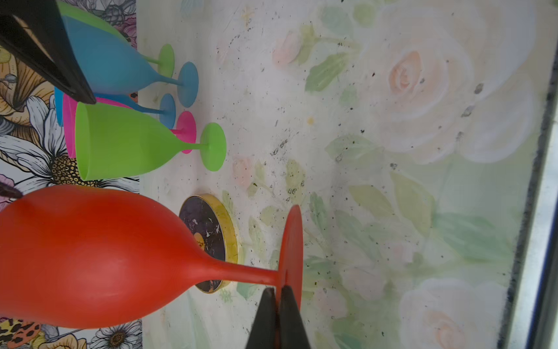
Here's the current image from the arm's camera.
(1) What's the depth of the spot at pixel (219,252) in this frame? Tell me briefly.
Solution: I'd say 13.2 inches.
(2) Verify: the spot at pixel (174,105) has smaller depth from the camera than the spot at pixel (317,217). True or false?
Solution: False
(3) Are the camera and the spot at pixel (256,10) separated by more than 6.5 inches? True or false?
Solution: True
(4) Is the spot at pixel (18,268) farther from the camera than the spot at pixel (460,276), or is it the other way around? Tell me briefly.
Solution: It's the spot at pixel (460,276).
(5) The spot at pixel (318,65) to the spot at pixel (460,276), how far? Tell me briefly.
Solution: That's roughly 8.5 inches.
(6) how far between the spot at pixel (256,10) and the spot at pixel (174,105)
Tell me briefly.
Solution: Straight line: 9.8 inches.
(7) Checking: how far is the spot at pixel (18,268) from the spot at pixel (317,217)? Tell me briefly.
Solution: About 8.6 inches, straight-line.
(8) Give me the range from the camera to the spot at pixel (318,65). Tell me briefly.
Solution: The camera is 9.3 inches from the spot at pixel (318,65).
